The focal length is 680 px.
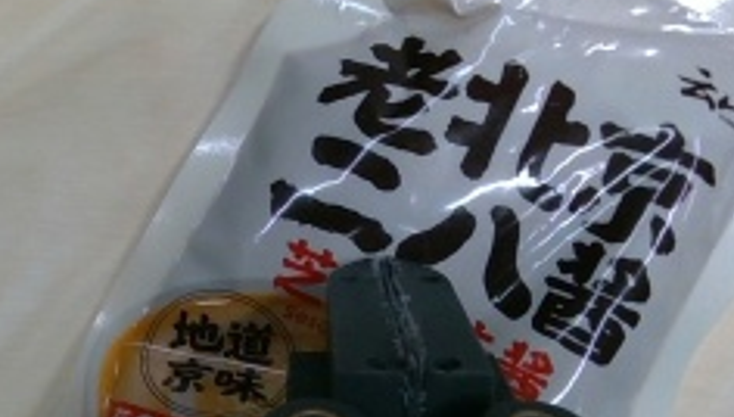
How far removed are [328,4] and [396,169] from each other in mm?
30

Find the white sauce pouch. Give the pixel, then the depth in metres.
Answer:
[505,163], 0.103 metres

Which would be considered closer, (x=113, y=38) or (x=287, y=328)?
(x=287, y=328)

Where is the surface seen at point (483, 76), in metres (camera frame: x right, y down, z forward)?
(0.018, -0.020, 0.107)

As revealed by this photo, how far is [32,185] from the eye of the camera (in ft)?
0.370

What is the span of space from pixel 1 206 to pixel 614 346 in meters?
0.101

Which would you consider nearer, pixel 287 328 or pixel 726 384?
pixel 287 328

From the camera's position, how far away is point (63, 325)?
107mm

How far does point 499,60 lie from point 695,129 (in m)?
0.032

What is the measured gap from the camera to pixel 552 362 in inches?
3.78

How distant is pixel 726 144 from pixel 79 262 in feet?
0.347

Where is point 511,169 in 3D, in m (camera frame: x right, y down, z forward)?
(0.021, -0.006, 0.103)

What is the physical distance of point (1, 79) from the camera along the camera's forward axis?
11.7cm

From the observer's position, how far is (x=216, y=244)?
94 millimetres

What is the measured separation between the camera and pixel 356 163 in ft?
0.329

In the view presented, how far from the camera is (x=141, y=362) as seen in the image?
3.46 inches

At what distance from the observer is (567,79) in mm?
109

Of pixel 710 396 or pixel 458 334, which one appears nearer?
pixel 458 334
